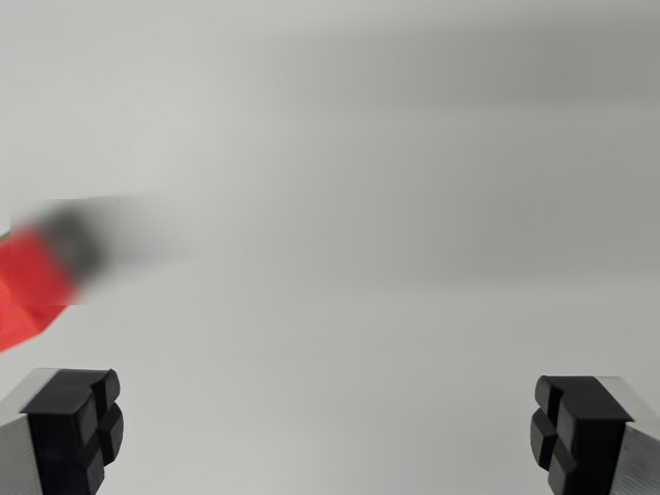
Along the camera's viewing axis, the spot at pixel [581, 114] is thirty-eight centimetres out.
The camera sees the spot at pixel [529, 322] at a depth of forty-three centimetres.
The camera is separated from the spot at pixel [531, 350] by forty-four centimetres.
From the spot at pixel [531, 350] to the spot at pixel [581, 114] it is nineteen centimetres.
